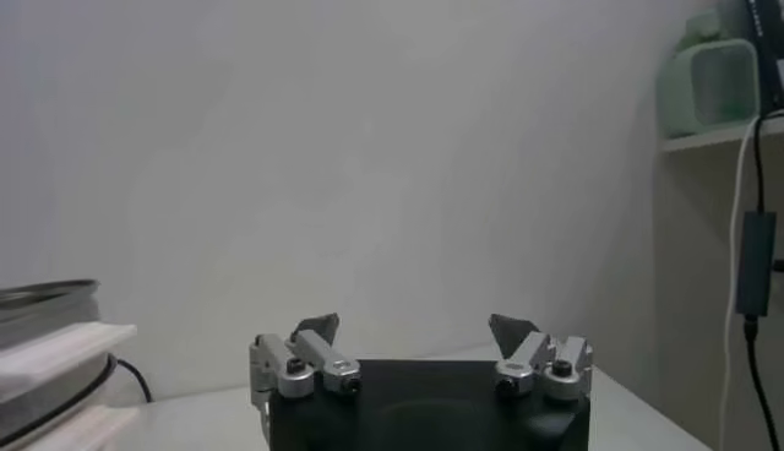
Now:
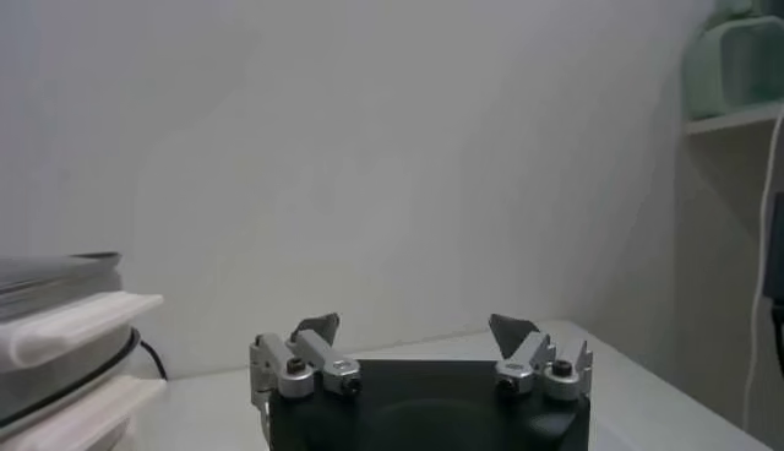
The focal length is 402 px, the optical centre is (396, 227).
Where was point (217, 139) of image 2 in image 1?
[201, 159]
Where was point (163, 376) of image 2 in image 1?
[146, 397]
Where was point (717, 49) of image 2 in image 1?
[688, 70]
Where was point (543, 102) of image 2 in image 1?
[522, 121]
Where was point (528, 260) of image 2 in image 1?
[510, 276]
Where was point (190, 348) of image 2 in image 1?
[174, 367]
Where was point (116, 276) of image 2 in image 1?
[93, 304]
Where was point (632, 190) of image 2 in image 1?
[611, 206]
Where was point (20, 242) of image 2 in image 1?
[2, 263]
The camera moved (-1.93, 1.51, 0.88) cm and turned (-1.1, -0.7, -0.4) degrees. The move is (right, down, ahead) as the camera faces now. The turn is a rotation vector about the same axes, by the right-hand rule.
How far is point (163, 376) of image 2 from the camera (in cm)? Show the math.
Match in image 1: (146, 397)
Lens distortion: small
Corrected for the turn = (146, 397) rotated by (1.1, 0.7, 0.4) degrees = (154, 385)
Parallax in x = 154 − 163 = -9 px, too small to triangulate
Depth ≈ 58.6 cm
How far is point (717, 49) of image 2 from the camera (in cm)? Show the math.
Match in image 1: (688, 70)
Lens distortion: small
Corrected for the turn = (688, 70) rotated by (1.1, 0.7, 0.4) degrees = (699, 62)
Parallax in x = 699 − 717 = -18 px
Pixels from centre = 699 − 396 = 303 px
Depth = (focal length × move right − pixels from centre × move ahead) / parallax = (402 × (-1.93) − 303 × 0.88) / (-18) = (-775.86 − 266.64) / (-18) = -1042.5 / (-18) = 57.9 cm
